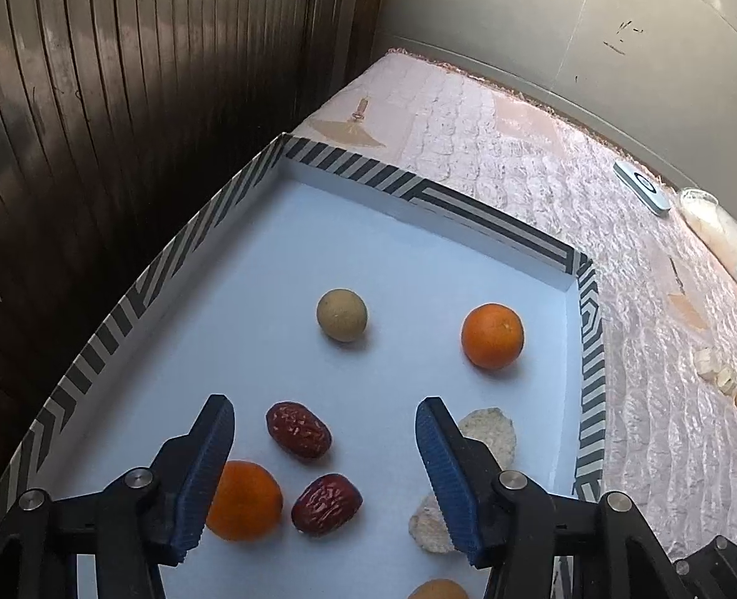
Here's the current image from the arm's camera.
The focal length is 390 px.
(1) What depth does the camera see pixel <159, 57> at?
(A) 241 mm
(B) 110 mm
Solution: A
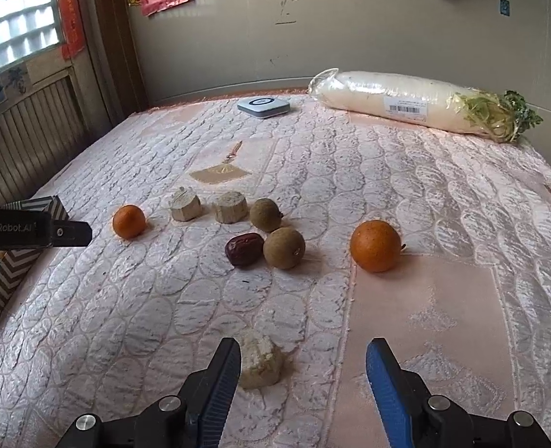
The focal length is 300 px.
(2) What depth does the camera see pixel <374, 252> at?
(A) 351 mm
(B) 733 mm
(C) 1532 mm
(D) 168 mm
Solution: D
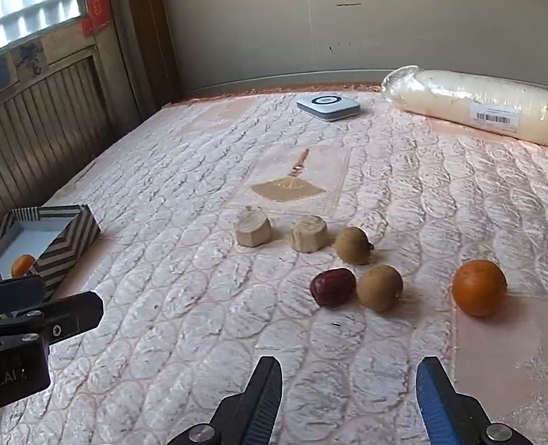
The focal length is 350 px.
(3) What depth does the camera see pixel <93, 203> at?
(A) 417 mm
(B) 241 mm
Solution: A
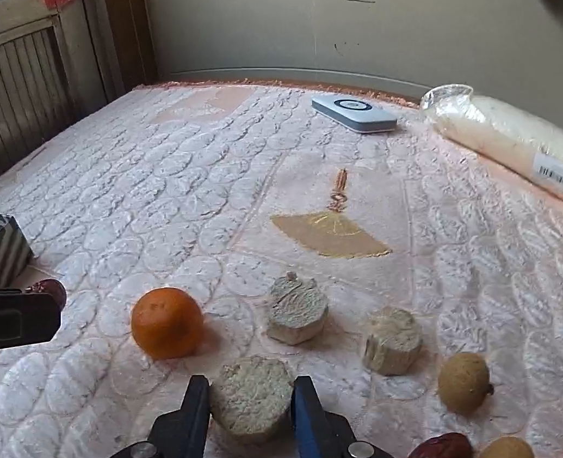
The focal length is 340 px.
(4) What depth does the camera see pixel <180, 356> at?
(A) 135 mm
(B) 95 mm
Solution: A
